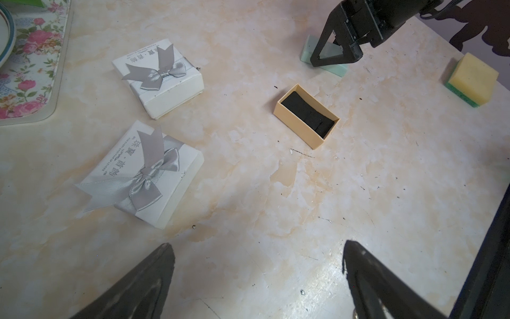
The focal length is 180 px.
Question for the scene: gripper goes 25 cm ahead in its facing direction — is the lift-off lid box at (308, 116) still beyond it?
no

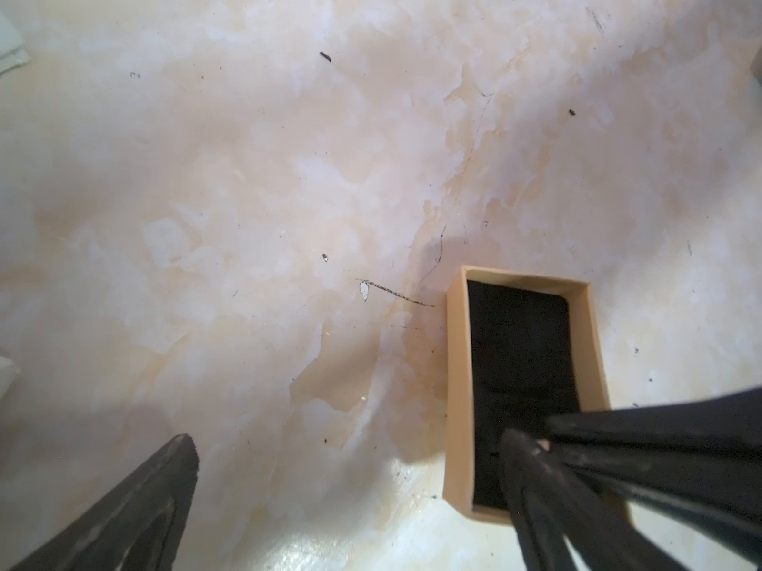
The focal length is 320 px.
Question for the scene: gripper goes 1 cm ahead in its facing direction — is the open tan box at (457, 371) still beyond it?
yes

